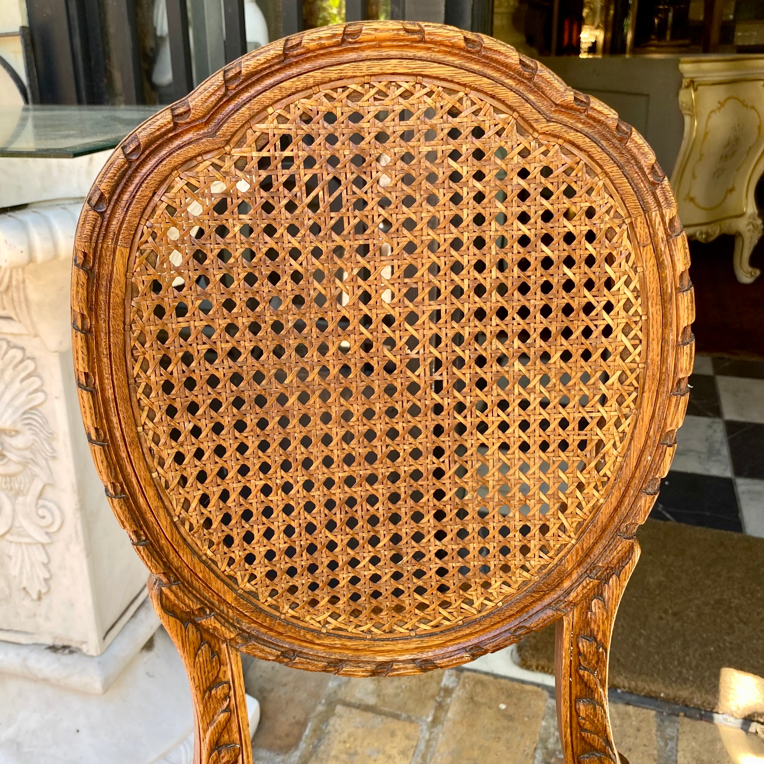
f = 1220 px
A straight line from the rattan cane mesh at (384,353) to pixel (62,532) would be 17.3 inches long.
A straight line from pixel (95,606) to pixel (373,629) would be 14.9 inches long.
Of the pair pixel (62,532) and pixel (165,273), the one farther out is pixel (62,532).
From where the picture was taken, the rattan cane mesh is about 34.4 inches away.
